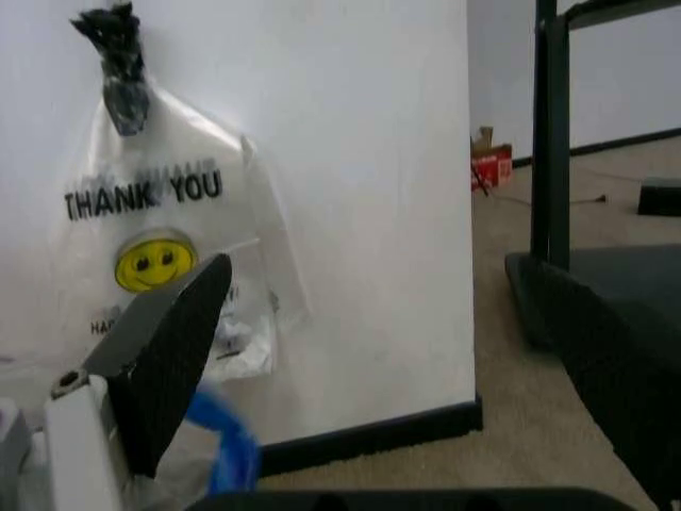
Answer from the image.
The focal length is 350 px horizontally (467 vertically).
### Depth of pixel (169, 105) from the viewer in centimetres?
50.2 centimeters.

### Does this frame include the wall? (yes/no)
Yes.

